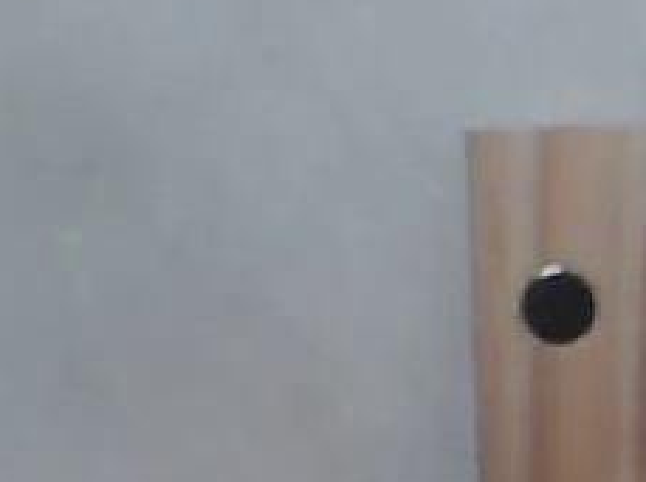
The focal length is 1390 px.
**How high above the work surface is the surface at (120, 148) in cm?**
About 0.0cm

